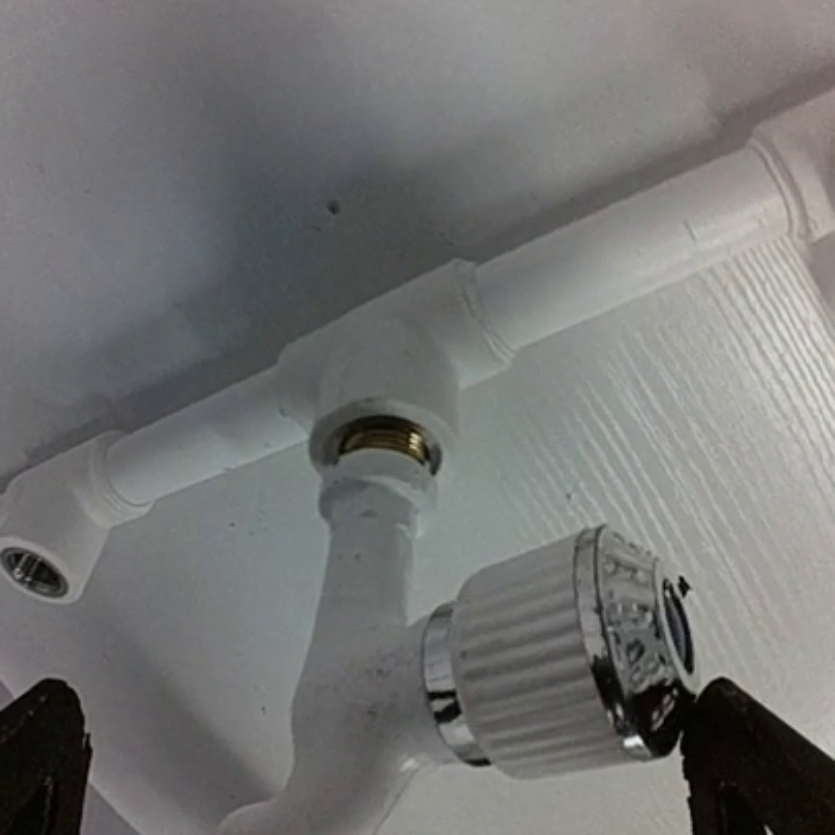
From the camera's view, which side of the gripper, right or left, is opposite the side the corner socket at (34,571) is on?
Right.
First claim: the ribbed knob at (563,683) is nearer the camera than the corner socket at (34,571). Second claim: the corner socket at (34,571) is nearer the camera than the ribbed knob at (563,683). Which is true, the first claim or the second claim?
The first claim.
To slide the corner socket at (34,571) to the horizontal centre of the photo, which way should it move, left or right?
Right.
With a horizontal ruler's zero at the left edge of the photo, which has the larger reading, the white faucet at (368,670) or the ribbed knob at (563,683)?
The ribbed knob.
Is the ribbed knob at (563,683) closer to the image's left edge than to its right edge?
No.
